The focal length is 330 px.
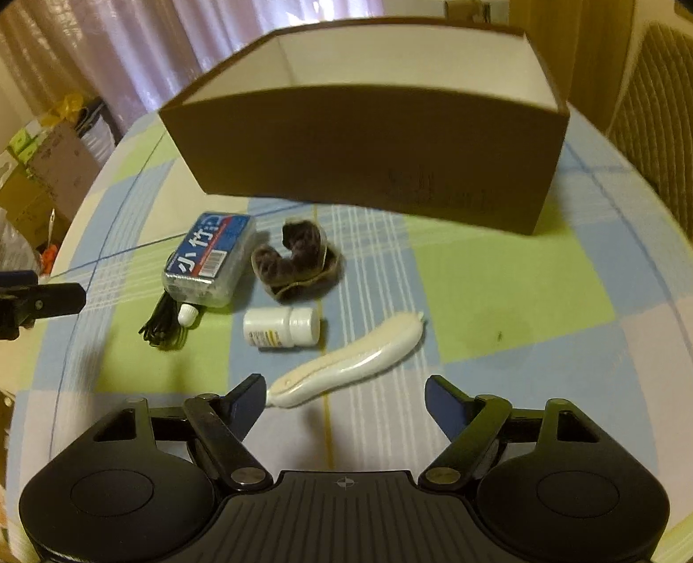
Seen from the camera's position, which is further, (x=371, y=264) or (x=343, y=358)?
(x=371, y=264)

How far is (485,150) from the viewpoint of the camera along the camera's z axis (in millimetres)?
187

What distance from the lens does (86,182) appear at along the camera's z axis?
3.167ft

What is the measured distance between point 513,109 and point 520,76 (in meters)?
0.25

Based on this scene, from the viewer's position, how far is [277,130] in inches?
9.16

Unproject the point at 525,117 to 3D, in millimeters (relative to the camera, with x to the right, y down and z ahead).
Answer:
(106, -99, 156)

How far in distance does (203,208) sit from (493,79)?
0.39 metres

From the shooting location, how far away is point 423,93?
0.17 meters

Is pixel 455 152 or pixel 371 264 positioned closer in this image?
pixel 455 152

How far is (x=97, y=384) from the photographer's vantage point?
22.3 cm

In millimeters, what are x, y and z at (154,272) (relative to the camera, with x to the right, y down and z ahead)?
(-190, -11, 285)

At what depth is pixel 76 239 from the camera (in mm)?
363

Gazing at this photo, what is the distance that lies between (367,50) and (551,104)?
0.862 feet

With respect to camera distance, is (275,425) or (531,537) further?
(275,425)

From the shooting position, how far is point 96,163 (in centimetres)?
104.7

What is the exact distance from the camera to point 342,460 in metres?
0.17

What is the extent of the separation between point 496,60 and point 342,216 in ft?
0.96
